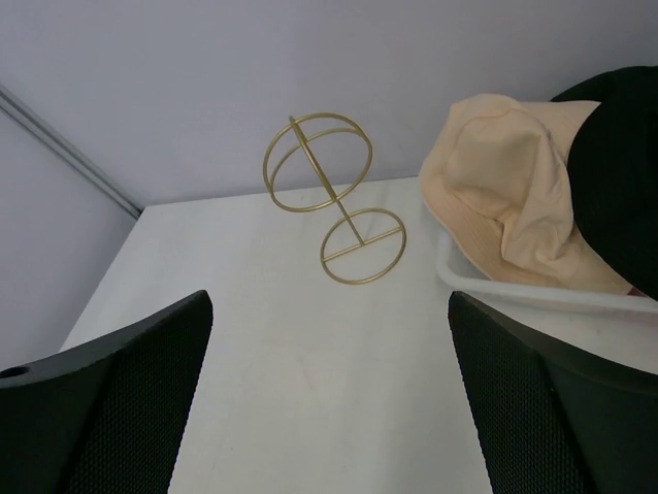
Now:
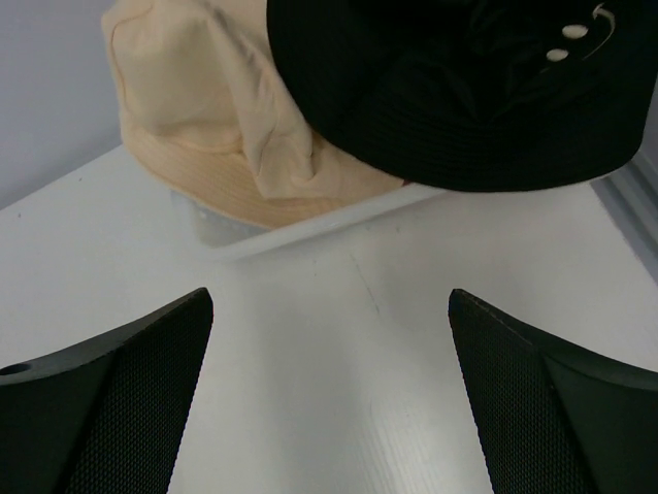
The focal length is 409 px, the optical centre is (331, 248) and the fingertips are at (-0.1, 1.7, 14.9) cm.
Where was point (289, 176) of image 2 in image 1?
[533, 251]
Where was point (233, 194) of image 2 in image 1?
[479, 246]
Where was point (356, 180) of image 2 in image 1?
[587, 275]
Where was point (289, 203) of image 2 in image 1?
[514, 270]
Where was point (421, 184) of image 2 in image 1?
[653, 299]
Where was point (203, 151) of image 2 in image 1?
[473, 209]
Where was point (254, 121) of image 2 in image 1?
[539, 206]
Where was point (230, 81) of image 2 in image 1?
[536, 176]
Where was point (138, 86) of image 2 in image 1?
[465, 155]
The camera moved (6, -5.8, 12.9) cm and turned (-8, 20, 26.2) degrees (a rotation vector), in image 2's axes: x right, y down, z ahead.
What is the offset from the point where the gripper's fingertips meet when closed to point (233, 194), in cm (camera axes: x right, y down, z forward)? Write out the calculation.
Same point in image 1: (479, 246)
Lens distortion: small
With the camera's turn undone = (479, 246) rotated by (8, -20, -26.2) degrees = (308, 160)
Disparity in x = 308 − 233 = 75 px
Pixels from centre = 308 − 331 = -23 px
Depth = (focal length × move right − pixels from centre × move ahead) / disparity = (409 × 6 − (-23) × 12.9) / 75 = (2454 − (-296.7)) / 75 = 2750.7 / 75 = 36.7 cm
Right of the camera = (x − centre x) × depth / focal length = (233 − 331) × 36.7 / 409 = -8.8 cm
Down from the camera = (y − centre y) × depth / focal length = (194 − 248) × 36.7 / 409 = -4.8 cm
Offset = (right, down, depth) − fingertips = (-8.8, -4.8, 36.7) − (-0.1, 1.7, 14.9) = (-8.7, -6.5, 21.8) cm
Would closing now pinch that exact spot? no
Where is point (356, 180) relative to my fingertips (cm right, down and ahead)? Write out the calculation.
Same point in image 1: (587, 275)
Lens distortion: too large to triangulate
Depth ≈ 31.5 cm
Right of the camera = (x − centre x) × depth / focal length = (356 − 331) × 31.5 / 409 = 1.9 cm
Down from the camera = (y − centre y) × depth / focal length = (180 − 248) × 31.5 / 409 = -5.2 cm
Offset = (right, down, depth) − fingertips = (1.9, -5.2, 31.5) − (-0.1, 1.7, 14.9) = (2.0, -6.9, 16.6) cm
Would closing now pinch that exact spot? no
